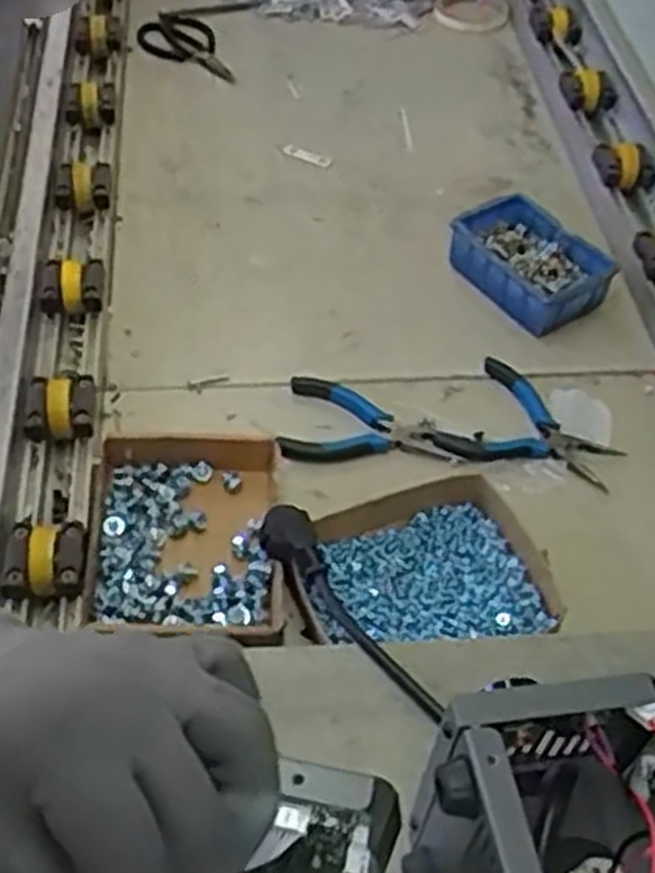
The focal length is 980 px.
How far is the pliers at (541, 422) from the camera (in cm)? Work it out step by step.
Edge pixels: (484, 360), (627, 455)
True size parallel to the image plane: about 14.4 cm
Size in pixels = sqrt((627 - 484)^2 + (455 - 360)^2) = 172 px
Distance = focal length * true size / size in pixels = 980 * 14.4 / 172 = 82.0 cm
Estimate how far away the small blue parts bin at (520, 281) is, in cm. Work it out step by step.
Edge pixels: (462, 213), (593, 310)
True size parallel to the image plane: about 15.5 cm
Size in pixels = sqrt((593 - 462)^2 + (310 - 213)^2) = 163 px
Distance = focal length * true size / size in pixels = 980 * 15.5 / 163 = 93.2 cm
